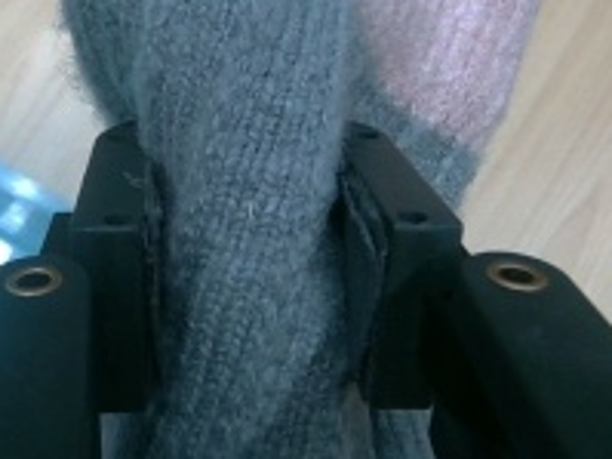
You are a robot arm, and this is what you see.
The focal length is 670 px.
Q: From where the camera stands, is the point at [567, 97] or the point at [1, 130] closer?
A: Should be the point at [1, 130].
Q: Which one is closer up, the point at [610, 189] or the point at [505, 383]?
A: The point at [505, 383] is in front.
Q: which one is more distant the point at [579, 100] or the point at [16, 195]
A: the point at [579, 100]
